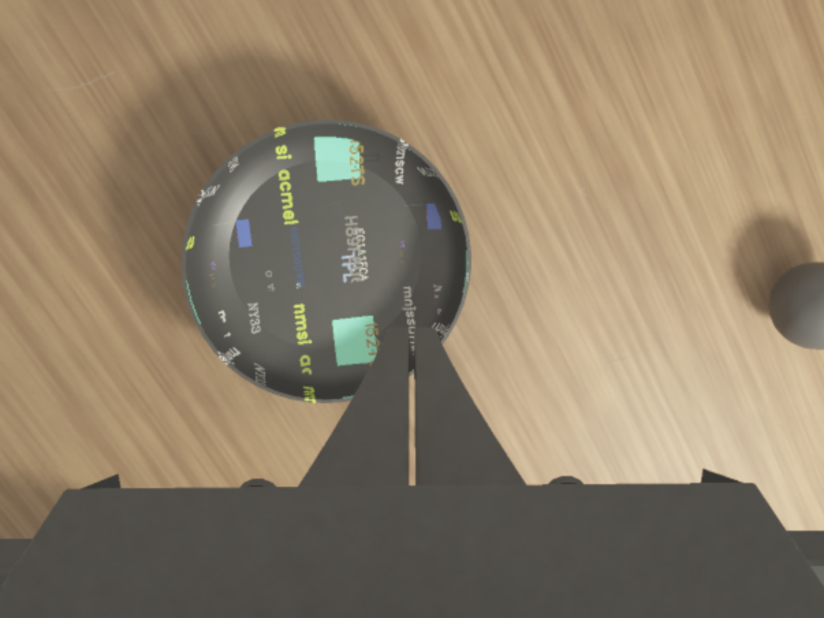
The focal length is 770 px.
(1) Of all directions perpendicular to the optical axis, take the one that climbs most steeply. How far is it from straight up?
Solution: 72 degrees
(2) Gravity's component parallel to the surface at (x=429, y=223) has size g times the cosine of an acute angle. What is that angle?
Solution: 57 degrees
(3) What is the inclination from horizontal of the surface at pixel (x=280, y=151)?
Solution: 39 degrees
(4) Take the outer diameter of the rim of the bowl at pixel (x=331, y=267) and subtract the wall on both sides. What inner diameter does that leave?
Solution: 11.5 centimetres
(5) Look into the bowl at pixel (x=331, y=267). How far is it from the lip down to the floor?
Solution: 2.2 centimetres
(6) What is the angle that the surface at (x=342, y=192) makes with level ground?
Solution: 0 degrees
